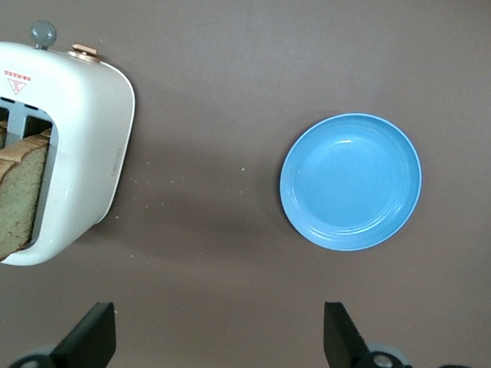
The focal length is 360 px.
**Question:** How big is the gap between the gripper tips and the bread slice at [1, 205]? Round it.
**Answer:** 24 cm

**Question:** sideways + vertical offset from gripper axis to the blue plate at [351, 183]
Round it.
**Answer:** 17 cm right / 2 cm up

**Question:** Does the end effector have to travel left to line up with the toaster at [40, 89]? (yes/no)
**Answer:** yes

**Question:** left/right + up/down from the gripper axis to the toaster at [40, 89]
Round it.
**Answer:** 18 cm left / 13 cm up

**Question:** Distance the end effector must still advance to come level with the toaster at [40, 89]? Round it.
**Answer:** 17 cm

